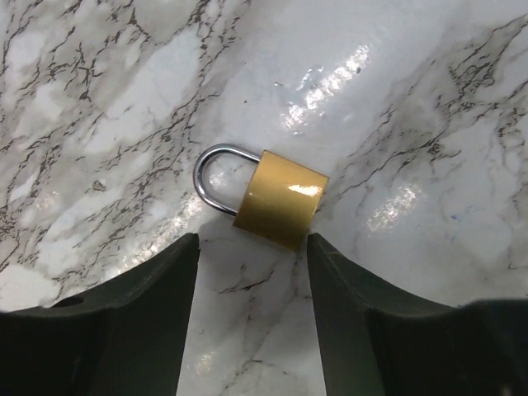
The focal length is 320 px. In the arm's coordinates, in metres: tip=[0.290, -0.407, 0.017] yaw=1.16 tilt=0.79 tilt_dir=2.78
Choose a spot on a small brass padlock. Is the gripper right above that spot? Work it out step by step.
Small brass padlock: at (268, 196)
Spot straight below the gripper: (253, 240)
Error right in the picture: about 0.008 m
Error up in the picture: about 0.022 m
Picture right, in the arm's axes = (cos(yaw), sin(yaw)) = (cos(1.16), sin(1.16)) = (0.399, 0.917)
Picture up, in the arm's axes = (-sin(yaw), cos(yaw)) = (-0.917, 0.399)
Move = error right * picture right + error up * picture up = 0.008 * (0.399, 0.917) + 0.022 * (-0.917, 0.399) = (-0.017, 0.016) m
New position = tip + move = (0.290, -0.407) + (-0.017, 0.016) = (0.273, -0.391) m
Distance to move = sqrt((-0.017)^2 + 0.016^2) = 0.023 m
Lined up (within 0.02 m)? 0.023 >= 0.02, so no
